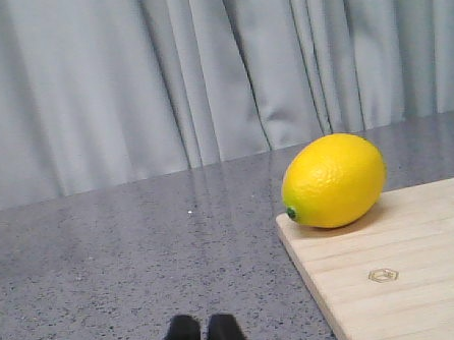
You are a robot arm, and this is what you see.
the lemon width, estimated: 7 centimetres
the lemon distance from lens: 35 centimetres
